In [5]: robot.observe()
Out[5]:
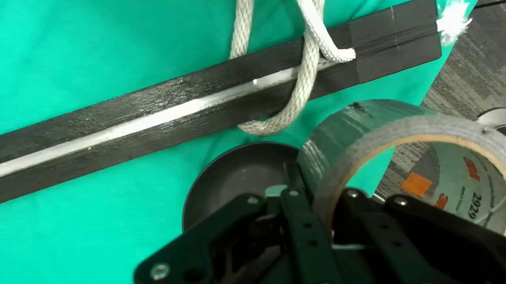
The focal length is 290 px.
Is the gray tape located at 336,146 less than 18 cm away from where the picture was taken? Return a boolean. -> True
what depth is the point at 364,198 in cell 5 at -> 12.5 cm.
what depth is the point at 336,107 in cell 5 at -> 35.0 cm.
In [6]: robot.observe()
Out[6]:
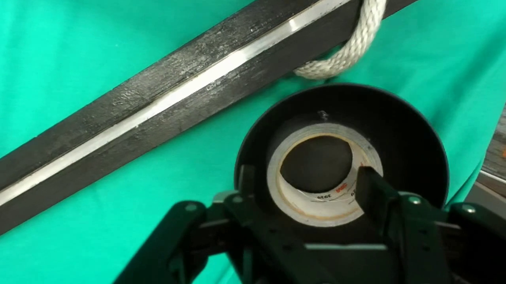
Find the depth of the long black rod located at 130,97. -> 27.0 cm.
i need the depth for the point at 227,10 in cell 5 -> 30.0 cm.
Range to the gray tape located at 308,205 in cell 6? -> 27.9 cm.
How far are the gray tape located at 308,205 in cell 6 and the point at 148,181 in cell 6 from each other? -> 16.7 cm.
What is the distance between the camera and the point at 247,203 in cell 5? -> 11.7 cm.
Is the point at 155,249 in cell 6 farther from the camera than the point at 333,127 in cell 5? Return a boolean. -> False
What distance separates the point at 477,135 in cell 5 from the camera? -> 11.5 cm.
